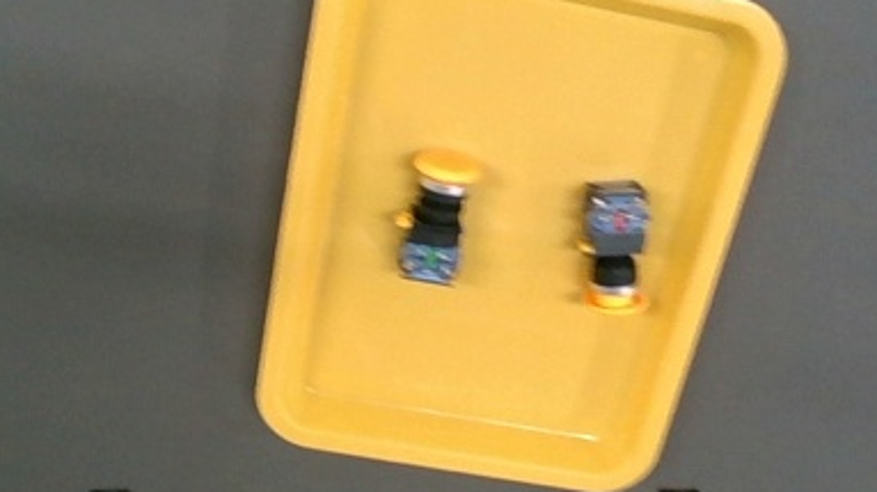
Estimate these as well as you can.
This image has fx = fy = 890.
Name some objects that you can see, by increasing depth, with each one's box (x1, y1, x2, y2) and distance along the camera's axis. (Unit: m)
- small toy figure: [396, 149, 483, 286], 0.527 m
- small toy figure: [579, 181, 650, 311], 0.529 m

